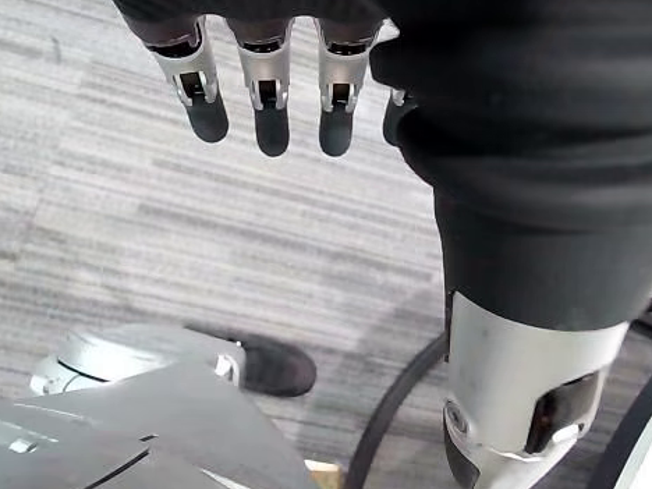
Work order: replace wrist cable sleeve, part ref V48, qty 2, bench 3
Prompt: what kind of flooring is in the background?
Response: It's a grey carpet with a streaky, striped pattern.

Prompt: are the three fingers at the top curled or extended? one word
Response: Extended

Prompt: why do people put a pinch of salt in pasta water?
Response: It seasons the pasta while it cooks.

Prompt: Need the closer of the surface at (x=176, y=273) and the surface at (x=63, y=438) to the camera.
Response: In the depth comparison of the surface at (x=176, y=273) and the surface at (x=63, y=438), the closer one is the surface at (x=63, y=438).

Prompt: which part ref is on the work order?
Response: V48

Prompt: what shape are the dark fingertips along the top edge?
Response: rounded, like blunt capsules

